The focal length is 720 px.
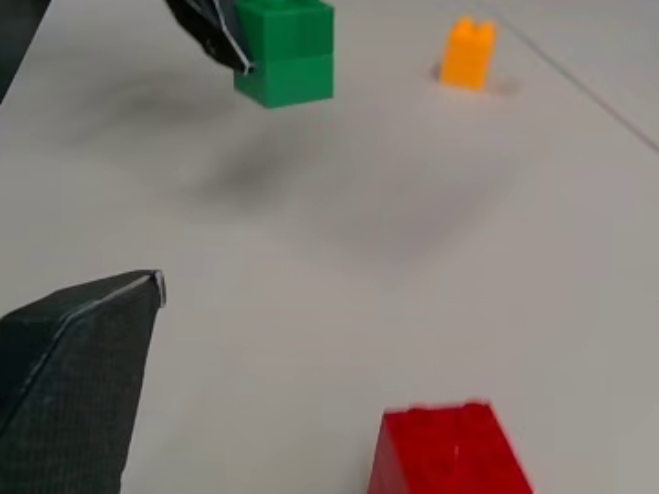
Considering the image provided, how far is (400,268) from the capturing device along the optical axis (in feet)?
0.985

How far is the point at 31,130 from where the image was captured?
14.60 inches

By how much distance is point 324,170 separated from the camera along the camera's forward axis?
362mm

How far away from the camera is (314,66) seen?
0.309 metres

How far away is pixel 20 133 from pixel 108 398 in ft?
1.057

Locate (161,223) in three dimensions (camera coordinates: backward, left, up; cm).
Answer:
(-31.0, 7.0, 1.0)

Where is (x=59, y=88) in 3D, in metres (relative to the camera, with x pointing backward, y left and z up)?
(-0.419, 0.153, 0.091)

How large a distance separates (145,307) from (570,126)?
0.410 metres

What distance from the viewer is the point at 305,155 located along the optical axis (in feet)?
1.225

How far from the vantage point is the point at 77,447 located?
0.241 ft

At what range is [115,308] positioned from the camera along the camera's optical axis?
0.085 m

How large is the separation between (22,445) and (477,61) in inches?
18.12

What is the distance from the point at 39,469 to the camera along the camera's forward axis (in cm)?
6.5

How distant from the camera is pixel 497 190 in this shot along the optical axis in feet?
1.207

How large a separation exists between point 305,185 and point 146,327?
10.16 inches

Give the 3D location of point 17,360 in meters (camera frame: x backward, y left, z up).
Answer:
(-0.068, 0.029, -0.010)
